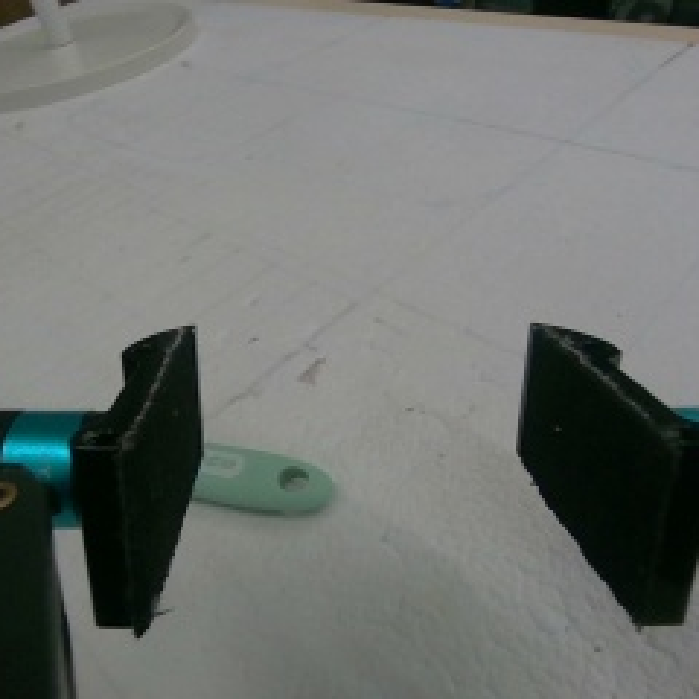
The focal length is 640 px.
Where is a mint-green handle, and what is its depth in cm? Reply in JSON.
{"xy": [251, 479], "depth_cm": 14.9}
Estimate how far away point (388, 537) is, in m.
0.14
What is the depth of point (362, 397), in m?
0.17
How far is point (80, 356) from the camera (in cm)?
20.3
